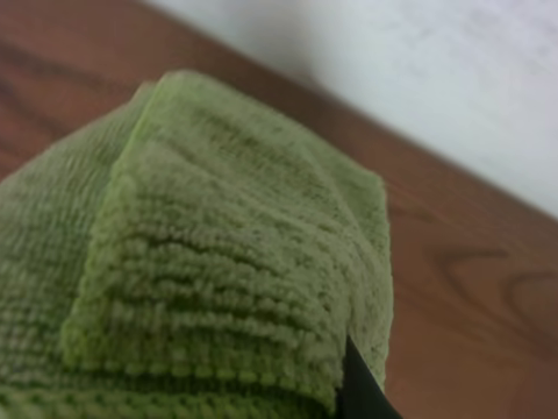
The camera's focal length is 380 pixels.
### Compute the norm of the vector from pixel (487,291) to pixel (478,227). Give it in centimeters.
about 7 cm

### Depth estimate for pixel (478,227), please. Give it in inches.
about 15 in

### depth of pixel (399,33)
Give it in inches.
about 11 in

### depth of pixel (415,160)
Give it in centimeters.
about 37 cm

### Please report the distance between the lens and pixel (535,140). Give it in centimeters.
about 34 cm

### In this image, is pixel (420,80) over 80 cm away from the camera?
no

